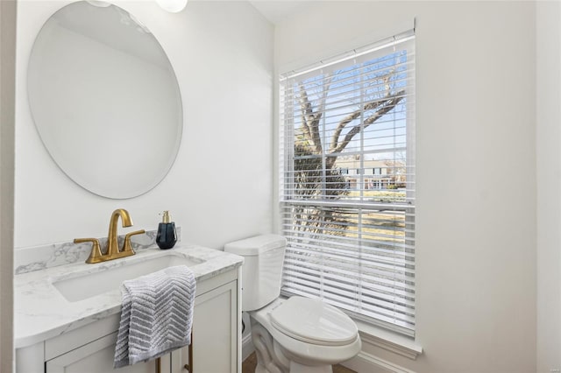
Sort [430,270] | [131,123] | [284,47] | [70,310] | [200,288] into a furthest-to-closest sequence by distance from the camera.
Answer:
[284,47]
[430,270]
[131,123]
[200,288]
[70,310]

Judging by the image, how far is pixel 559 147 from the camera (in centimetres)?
93

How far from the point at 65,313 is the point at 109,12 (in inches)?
45.7

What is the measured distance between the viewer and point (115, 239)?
40.3 inches

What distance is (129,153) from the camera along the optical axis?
1140 mm

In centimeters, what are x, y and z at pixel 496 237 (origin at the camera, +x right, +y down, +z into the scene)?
(106, 25, 122)

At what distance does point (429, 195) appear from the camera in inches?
55.1

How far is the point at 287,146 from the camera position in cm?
201

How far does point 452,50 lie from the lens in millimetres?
1328

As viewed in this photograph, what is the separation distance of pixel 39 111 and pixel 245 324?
160cm

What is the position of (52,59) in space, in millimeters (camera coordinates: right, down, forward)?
(-841, -466, 922)

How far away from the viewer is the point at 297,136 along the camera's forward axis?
196 centimetres

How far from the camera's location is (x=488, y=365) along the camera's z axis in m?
1.24

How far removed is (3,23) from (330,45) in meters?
1.76

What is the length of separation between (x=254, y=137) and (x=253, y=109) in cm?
20

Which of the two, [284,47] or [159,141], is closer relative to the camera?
[159,141]

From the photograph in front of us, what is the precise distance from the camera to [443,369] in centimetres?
136

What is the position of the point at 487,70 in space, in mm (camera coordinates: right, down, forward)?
(1027, -575, 1240)

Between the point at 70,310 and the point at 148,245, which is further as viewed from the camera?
the point at 148,245

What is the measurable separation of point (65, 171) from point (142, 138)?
334 millimetres

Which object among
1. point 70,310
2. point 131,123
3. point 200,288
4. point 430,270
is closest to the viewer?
point 70,310

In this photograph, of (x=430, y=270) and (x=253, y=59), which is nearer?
(x=430, y=270)

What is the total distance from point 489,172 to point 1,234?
5.44ft
